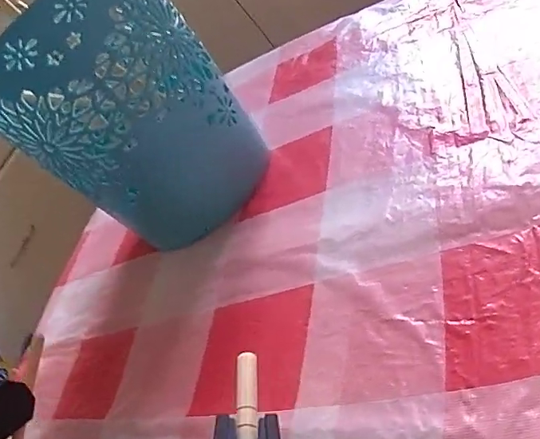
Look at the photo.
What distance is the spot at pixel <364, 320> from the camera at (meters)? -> 0.176
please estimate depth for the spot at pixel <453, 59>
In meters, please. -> 0.252
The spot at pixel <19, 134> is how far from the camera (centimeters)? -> 22.3
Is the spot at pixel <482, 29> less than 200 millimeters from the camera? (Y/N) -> N
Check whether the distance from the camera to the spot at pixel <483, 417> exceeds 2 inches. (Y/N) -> Y
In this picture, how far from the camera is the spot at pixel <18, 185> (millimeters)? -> 1305
